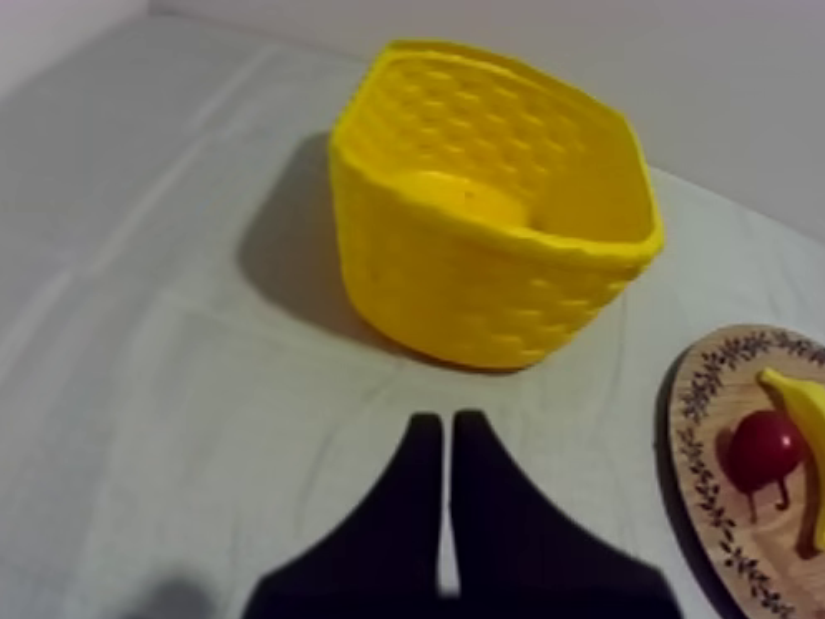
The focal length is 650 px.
### how wide would u say the yellow basket at column 502, row 228 is
(in cm) Leave out the unit.
17.9

### Between the banana at column 819, row 417 and the yellow basket at column 502, row 228, how far is it in cm? Leave out the unit.
29.7

### between the banana at column 819, row 417 and the yellow basket at column 502, row 228 which is further from camera
banana

